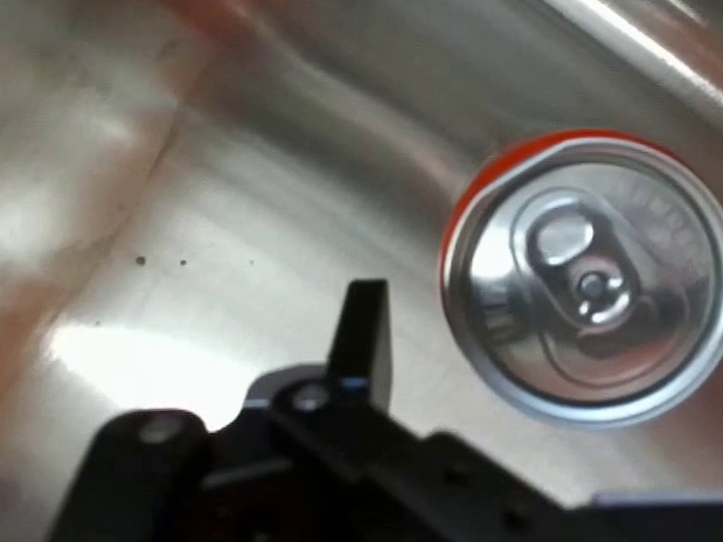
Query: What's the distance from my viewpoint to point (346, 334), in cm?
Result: 13.7
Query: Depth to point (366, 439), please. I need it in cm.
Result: 10.6
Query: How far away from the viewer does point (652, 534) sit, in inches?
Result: 3.6
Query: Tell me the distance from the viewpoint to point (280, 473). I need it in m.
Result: 0.116
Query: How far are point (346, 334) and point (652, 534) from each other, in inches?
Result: 2.4
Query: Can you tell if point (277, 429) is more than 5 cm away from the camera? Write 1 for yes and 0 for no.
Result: 1
